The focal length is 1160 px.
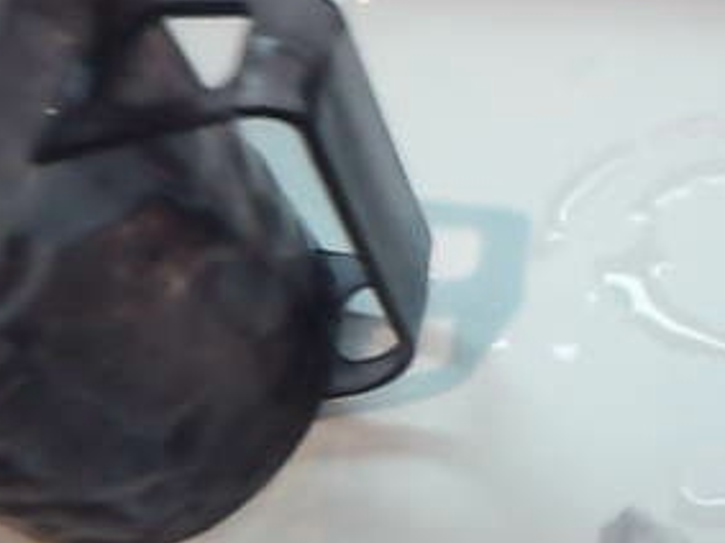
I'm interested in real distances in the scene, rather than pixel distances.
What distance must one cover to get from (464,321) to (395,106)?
0.172ft

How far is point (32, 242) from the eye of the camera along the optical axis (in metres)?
0.138

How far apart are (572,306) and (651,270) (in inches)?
0.56

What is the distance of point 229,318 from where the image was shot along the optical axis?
0.171 metres

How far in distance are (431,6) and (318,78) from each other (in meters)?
0.117

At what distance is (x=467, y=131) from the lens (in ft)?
0.718

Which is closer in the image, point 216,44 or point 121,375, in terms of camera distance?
point 121,375

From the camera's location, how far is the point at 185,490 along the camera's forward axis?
0.186m

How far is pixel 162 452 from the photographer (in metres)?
0.176

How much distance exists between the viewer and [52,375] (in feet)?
0.505

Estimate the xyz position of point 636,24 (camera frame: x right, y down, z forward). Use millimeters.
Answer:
(52, -47, 217)

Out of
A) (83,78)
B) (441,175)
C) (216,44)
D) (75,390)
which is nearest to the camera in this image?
(83,78)

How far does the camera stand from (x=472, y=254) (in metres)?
0.205

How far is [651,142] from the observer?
203 millimetres

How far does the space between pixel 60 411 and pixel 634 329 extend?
3.50 inches

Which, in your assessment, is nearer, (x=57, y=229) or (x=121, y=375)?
(x=57, y=229)

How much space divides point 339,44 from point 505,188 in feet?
0.267

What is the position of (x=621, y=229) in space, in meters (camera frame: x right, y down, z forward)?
(0.044, -0.007, 0.196)

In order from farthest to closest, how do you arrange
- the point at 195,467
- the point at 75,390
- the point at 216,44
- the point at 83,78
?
the point at 216,44 > the point at 195,467 > the point at 75,390 > the point at 83,78

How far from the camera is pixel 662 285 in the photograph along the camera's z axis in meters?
0.189

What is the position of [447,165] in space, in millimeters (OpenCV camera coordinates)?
(16, -20, 217)

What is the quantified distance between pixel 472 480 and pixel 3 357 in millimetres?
75

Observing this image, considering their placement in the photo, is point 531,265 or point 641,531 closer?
point 641,531
